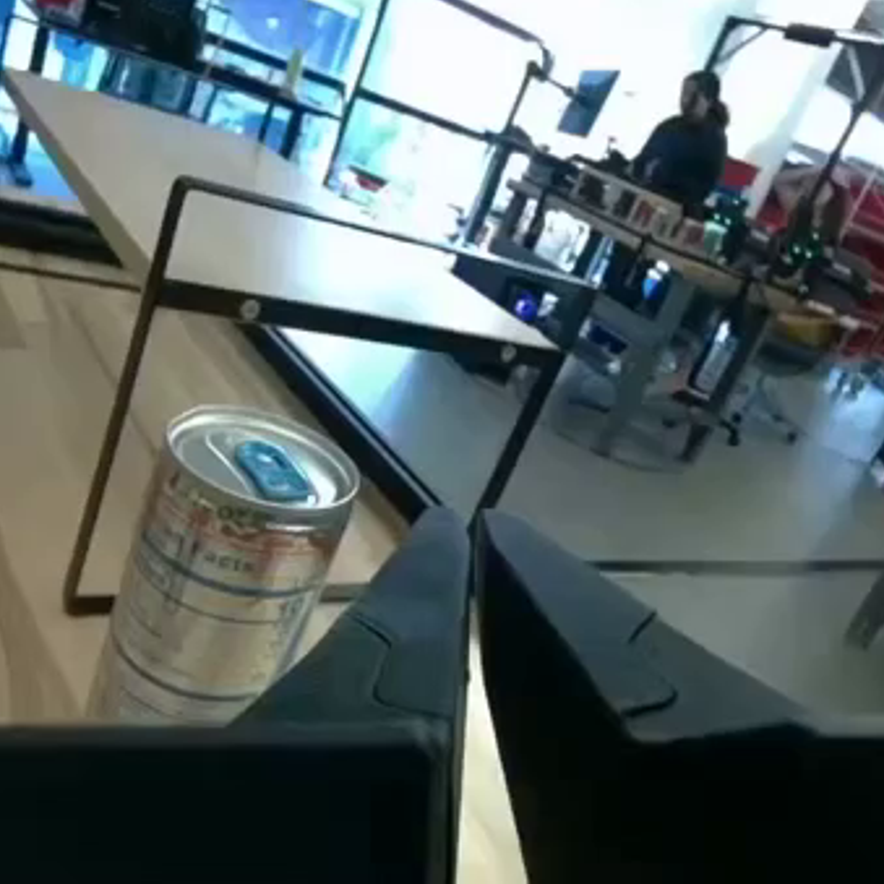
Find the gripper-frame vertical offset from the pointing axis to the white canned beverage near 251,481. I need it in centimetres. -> It's 3.5 centimetres down in the gripper's frame.
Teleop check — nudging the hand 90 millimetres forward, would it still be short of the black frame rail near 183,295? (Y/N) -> Y
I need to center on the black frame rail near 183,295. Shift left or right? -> Left, judging by the image.
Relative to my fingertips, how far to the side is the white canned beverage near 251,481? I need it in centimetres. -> Around 4.9 centimetres left.
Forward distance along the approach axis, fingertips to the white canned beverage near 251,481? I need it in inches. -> About 3.7 inches.
